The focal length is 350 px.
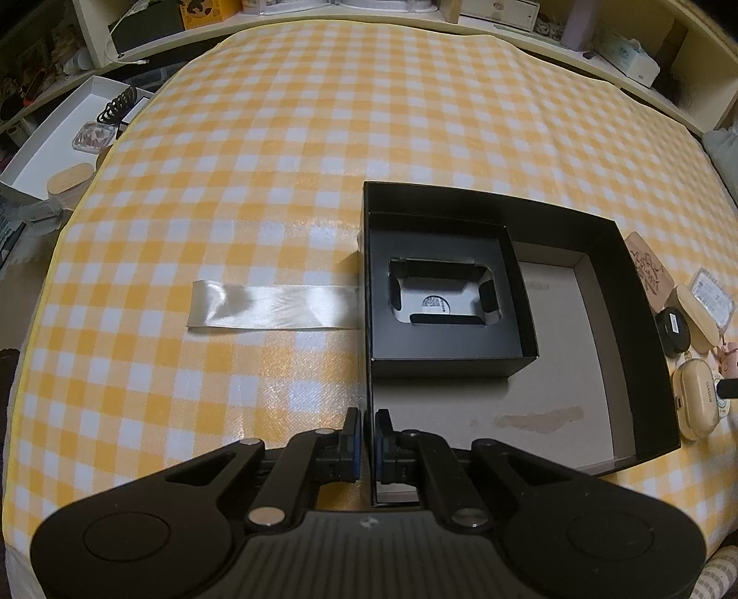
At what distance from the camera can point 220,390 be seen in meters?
0.203

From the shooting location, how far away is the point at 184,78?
0.320m

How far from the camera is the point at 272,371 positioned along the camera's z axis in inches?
8.29

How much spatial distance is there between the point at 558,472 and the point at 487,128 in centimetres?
36.9

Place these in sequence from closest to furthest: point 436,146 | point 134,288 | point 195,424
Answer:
point 195,424 → point 134,288 → point 436,146

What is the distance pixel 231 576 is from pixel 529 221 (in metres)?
0.253

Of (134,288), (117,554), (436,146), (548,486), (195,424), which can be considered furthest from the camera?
(436,146)

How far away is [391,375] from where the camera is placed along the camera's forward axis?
0.198 m

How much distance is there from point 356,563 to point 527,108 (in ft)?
1.567

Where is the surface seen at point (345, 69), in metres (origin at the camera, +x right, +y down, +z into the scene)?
(-0.028, -0.330, 0.331)

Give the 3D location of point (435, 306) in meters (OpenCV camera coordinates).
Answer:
(0.043, -0.019, 0.218)

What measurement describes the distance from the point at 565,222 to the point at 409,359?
0.525ft

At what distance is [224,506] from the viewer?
6.4 centimetres

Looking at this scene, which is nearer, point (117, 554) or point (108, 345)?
point (117, 554)

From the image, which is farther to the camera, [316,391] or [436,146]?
[436,146]

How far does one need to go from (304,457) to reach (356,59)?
1.547 ft

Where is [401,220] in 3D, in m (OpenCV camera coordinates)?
(0.022, -0.076, 0.218)

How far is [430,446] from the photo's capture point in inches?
3.77

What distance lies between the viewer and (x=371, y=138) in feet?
0.950

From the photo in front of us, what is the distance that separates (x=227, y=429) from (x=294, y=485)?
0.476ft

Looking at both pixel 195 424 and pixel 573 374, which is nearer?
pixel 195 424

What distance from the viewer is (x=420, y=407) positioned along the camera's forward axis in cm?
20.8

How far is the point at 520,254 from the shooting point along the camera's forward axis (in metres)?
0.247
